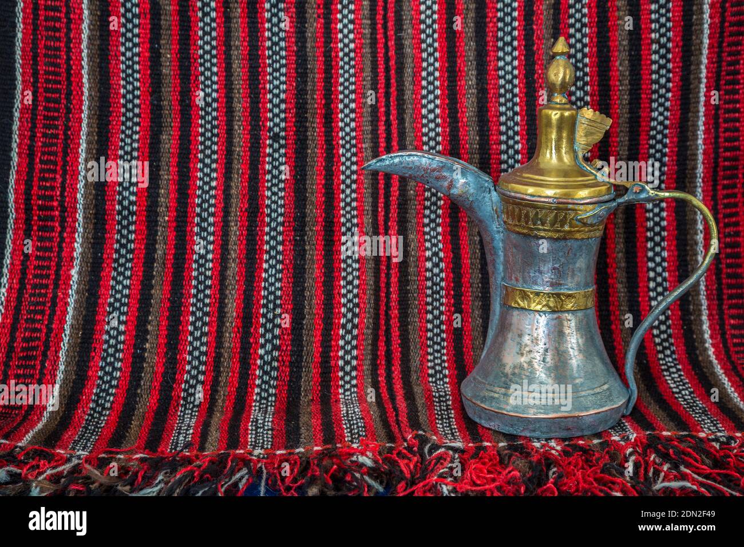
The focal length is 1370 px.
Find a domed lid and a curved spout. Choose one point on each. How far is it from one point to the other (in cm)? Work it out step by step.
Domed lid: at (560, 143), depth ~ 104.4 cm
Curved spout: at (465, 197), depth ~ 107.2 cm
Difference in the image plane ~ 8.0 cm
Depth difference = 107.2 - 104.4 = 2.8 cm
Straight-line distance = sqrt(difference in the image plane**2 + depth difference**2) = sqrt(8.0**2 + 2.8**2) = 8.5 cm
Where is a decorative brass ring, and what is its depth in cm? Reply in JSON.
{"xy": [548, 220], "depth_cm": 103.2}
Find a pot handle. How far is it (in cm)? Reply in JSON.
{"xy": [684, 286], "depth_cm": 105.5}
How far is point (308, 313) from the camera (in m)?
1.216
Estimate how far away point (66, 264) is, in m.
1.194
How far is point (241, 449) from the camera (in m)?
1.046
